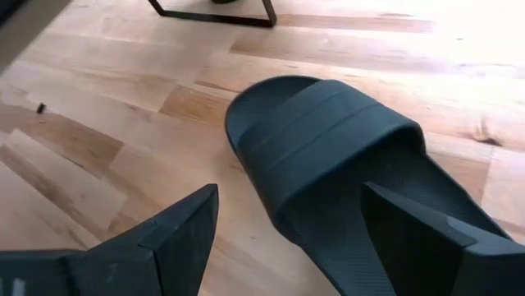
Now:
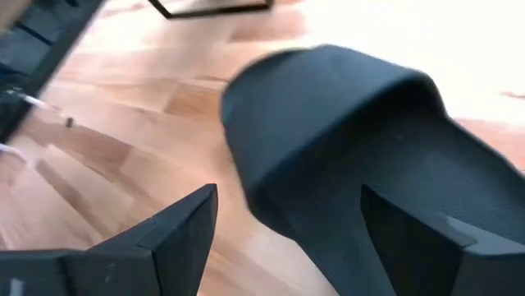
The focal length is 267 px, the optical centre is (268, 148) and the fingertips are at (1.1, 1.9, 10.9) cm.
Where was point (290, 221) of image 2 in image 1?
[298, 230]
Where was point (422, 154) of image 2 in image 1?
[403, 181]
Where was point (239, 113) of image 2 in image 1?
[258, 136]
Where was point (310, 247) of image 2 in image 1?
[315, 252]
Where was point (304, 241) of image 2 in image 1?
[310, 244]
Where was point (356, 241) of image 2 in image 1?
[354, 247]
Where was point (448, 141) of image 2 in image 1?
[423, 173]
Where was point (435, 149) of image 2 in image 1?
[413, 178]
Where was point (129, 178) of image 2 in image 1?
[120, 175]
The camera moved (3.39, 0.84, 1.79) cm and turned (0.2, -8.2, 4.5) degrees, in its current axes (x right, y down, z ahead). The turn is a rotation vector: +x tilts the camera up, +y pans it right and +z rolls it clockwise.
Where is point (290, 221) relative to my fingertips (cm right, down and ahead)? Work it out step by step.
In image 1: (298, 230)
Lens distortion: small
With the camera's turn undone = (298, 230) rotated by (-0.2, 8.2, -4.5) degrees = (344, 229)
Parallax in x = 344 - 290 = 54 px
Pixels from centre = 344 - 268 = 76 px
Depth = (focal length × move right - pixels from centre × move ahead) / parallax = (267 × 3.39 - 76 × 1.79) / 54 = (905.13 - 136.04) / 54 = 769.09 / 54 = 14.2 cm
Right of the camera = (x - centre x) × depth / focal length = (290 - 268) × 14.2 / 267 = 1.2 cm
Down from the camera = (y - centre y) × depth / focal length = (221 - 148) × 14.2 / 267 = 3.9 cm
Offset = (right, down, depth) - fingertips = (1.2, 3.9, 14.2) - (1.1, 1.9, 10.9) = (0.1, 2.0, 3.3) cm
Between the fingers? no
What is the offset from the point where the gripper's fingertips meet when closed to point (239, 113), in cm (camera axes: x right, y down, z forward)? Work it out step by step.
In image 1: (258, 136)
Lens distortion: small
With the camera's turn undone = (258, 136) rotated by (-0.2, 8.2, -4.5) degrees = (295, 136)
Parallax in x = 295 - 239 = 56 px
Pixels from centre = 295 - 268 = 27 px
Depth = (focal length × move right - pixels from centre × move ahead) / parallax = (267 × 3.39 - 27 × 1.79) / 56 = (905.13 - 48.33) / 56 = 856.8 / 56 = 15.3 cm
Right of the camera = (x - centre x) × depth / focal length = (239 - 268) × 15.3 / 267 = -1.7 cm
Down from the camera = (y - centre y) × depth / focal length = (113 - 148) × 15.3 / 267 = -2.0 cm
Offset = (right, down, depth) - fingertips = (-1.7, -2.0, 15.3) - (1.1, 1.9, 10.9) = (-2.8, -3.9, 4.4) cm
Between the fingers? no
